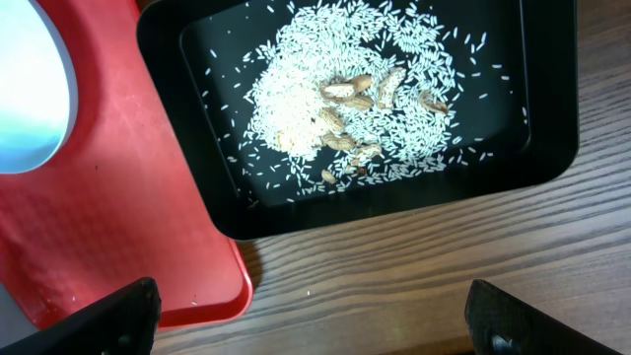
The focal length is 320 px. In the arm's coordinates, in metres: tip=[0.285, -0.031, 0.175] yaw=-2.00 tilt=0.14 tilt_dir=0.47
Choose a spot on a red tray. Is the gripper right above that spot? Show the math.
Red tray: pixel (105, 225)
Spot straight below the gripper: (338, 148)
Offset right in the picture ≈ -0.238 m
Offset up in the picture ≈ -0.093 m
Picture right, in the arm's axes = (cos(yaw), sin(yaw)) = (cos(-2.00), sin(-2.00)) = (-0.416, -0.909)
Picture up, in the arm's axes = (-sin(yaw), cos(yaw)) = (0.909, -0.416)
Move = offset right × picture right + offset up × picture up = -0.238 × (-0.416, -0.909) + (-0.093) × (0.909, -0.416) = (0.014, 0.255) m
Target = tip + move = (0.285, -0.031) + (0.014, 0.255) = (0.299, 0.224) m
Length of the move = √(0.014² + 0.255²) = 0.255 m
Lined up (within 0.02 m)? 0.255 ≥ 0.02, so no
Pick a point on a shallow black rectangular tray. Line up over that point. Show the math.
Shallow black rectangular tray: pixel (530, 26)
Spot straight below the gripper: (338, 148)
Offset right in the picture ≈ 0.127 m
Offset up in the picture ≈ 0.091 m
Picture right, in the arm's axes = (cos(yaw), sin(yaw)) = (cos(-2.00), sin(-2.00)) = (-0.416, -0.909)
Picture up, in the arm's axes = (-sin(yaw), cos(yaw)) = (0.909, -0.416)
Move = offset right × picture right + offset up × picture up = 0.127 × (-0.416, -0.909) + 0.091 × (0.909, -0.416) = (0.030, -0.153) m
Target = tip + move = (0.285, -0.031) + (0.030, -0.153) = (0.315, -0.184) m
Length of the move = √(0.030² + (-0.153)²) = 0.156 m
Lined up before the move (within 0.02 m)? 0.156 ≥ 0.02, so no
